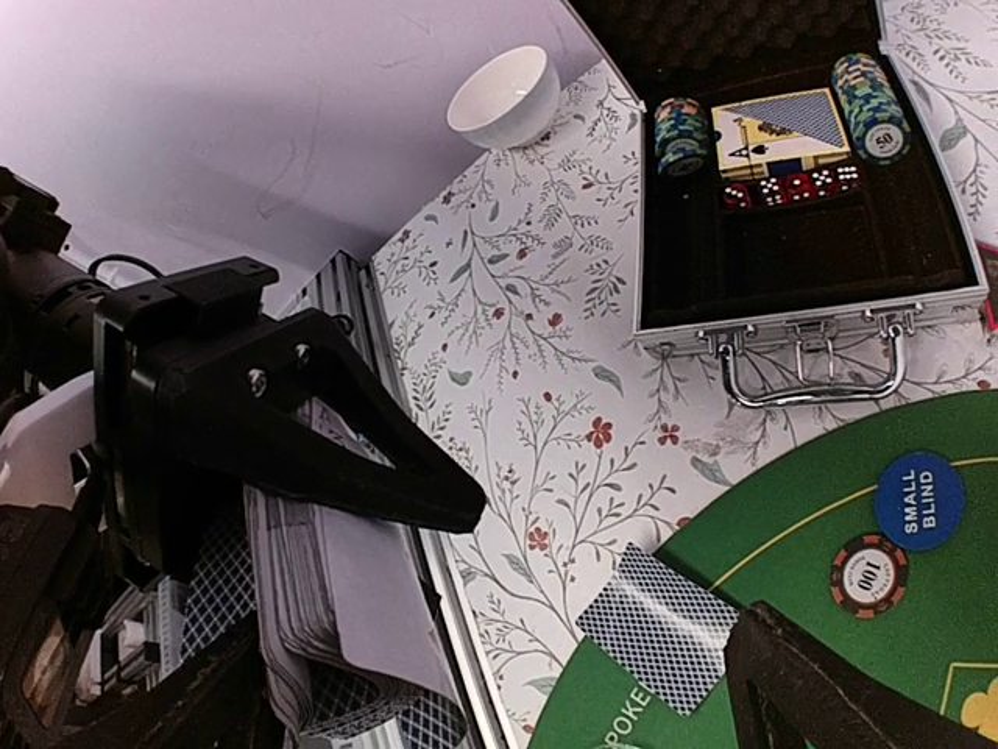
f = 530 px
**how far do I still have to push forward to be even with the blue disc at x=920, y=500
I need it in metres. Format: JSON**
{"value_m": 0.087}

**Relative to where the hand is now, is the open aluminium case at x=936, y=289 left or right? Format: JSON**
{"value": "right"}

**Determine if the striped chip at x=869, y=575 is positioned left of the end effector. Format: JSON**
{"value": false}

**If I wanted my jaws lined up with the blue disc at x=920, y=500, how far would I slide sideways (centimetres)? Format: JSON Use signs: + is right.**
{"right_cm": 19.9}

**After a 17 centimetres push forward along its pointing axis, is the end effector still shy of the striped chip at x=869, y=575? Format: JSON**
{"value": false}

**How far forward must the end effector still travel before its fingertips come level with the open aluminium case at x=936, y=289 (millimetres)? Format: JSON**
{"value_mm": 135}

